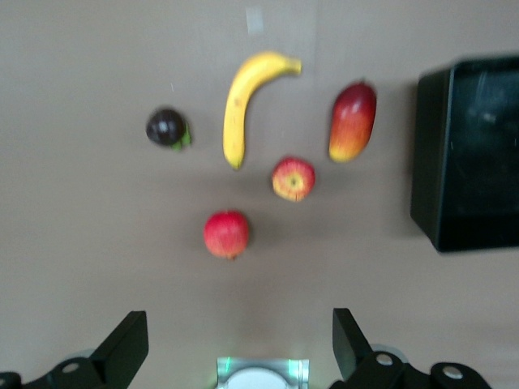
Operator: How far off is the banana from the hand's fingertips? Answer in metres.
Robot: 0.370
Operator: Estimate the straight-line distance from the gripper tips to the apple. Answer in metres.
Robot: 0.331
